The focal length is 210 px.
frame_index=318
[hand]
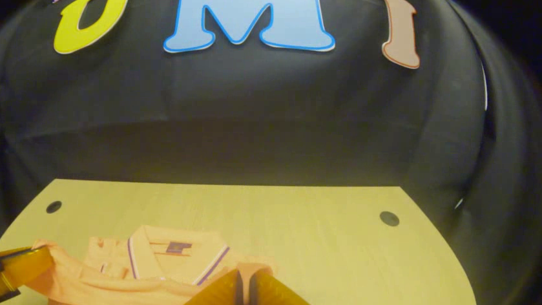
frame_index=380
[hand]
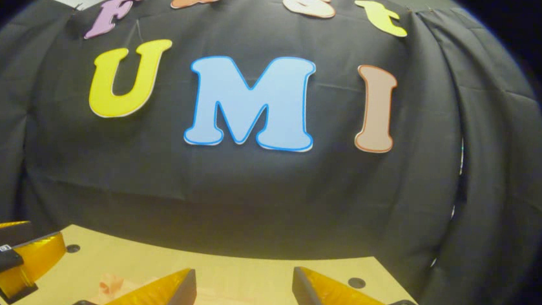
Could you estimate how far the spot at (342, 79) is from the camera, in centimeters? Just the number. 55.1
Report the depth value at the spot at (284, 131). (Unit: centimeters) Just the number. 53.9
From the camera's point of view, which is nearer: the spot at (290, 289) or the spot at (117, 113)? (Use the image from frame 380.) spot at (290, 289)
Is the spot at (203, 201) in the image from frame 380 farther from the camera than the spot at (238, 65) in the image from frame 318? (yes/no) Yes
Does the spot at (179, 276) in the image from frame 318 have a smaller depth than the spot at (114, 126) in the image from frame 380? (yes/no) Yes
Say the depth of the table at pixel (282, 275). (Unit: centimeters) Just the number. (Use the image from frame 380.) 45.0
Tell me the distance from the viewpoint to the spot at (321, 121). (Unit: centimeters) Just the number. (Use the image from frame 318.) 45.1
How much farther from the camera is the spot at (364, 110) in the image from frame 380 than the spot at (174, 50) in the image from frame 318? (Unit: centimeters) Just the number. 20.5
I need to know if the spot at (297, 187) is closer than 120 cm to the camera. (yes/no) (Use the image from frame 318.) Yes
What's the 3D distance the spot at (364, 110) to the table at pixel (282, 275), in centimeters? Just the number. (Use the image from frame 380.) 56.7
